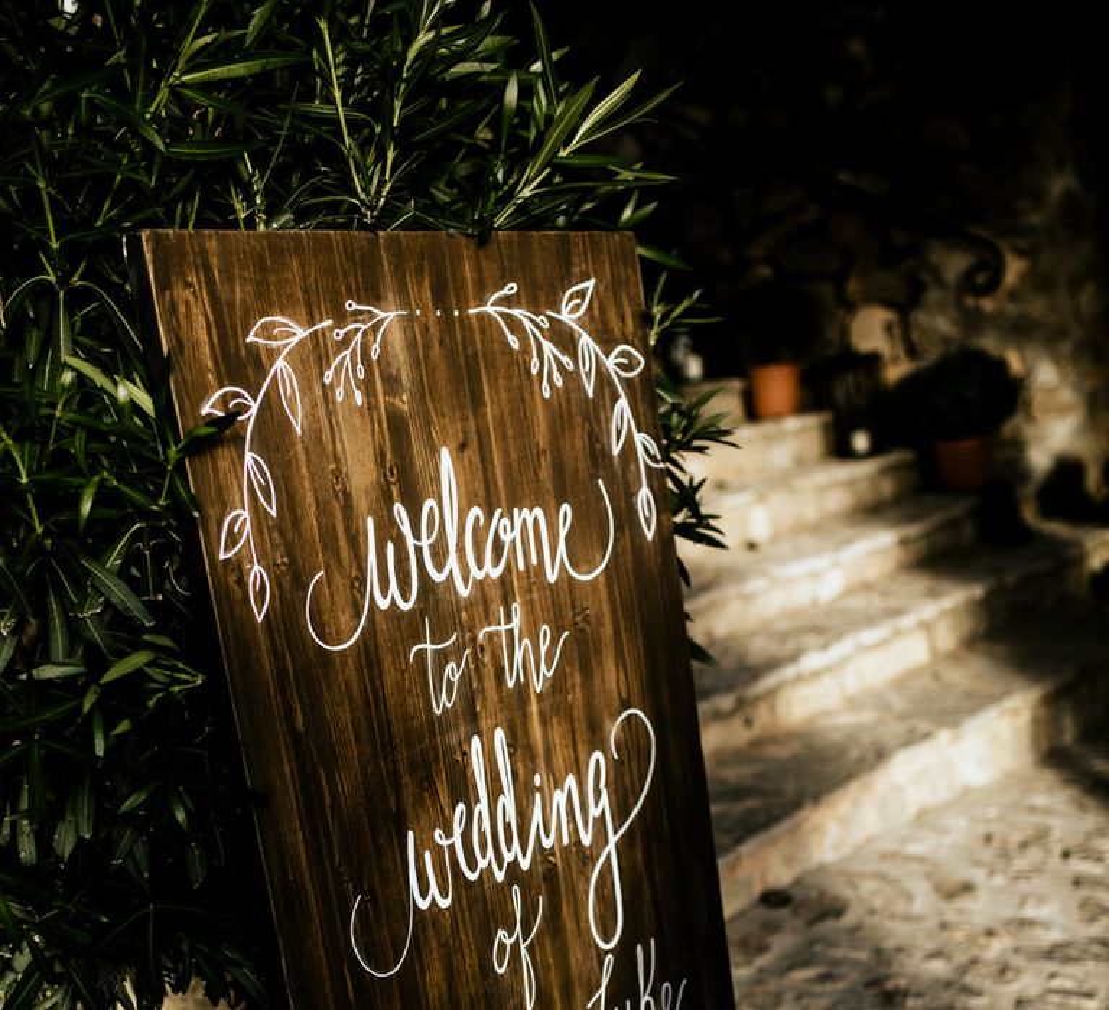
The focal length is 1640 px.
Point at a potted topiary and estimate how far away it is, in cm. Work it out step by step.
Pixel: (960, 411)
Opposite edges: (956, 489), (965, 347)
Span in pixels = sqrt((965 - 956)**2 + (489 - 347)**2) = 142 px
True span ~ 39.6 cm
Depth = focal length * true span / span in pixels = 1640 * 39.6 / 142 = 457.4 cm
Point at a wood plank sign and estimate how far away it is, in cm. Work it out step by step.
Pixel: (448, 613)
Opposite edges: (355, 238), (546, 1006)
Span in pixels = sqrt((546 - 355)**2 + (1006 - 238)**2) = 791 px
True span ~ 91.5 cm
Depth = focal length * true span / span in pixels = 1640 * 91.5 / 791 = 189.7 cm
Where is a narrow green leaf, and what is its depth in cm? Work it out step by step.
Pixel: (240, 67)
Opposite edges: (178, 78), (305, 56)
Span in pixels = sqrt((305 - 178)**2 + (78 - 56)**2) = 129 px
True span ~ 14.0 cm
Depth = focal length * true span / span in pixels = 1640 * 14.0 / 129 = 178.0 cm
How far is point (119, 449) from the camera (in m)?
1.72
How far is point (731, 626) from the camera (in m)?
3.62
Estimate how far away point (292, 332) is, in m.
1.79
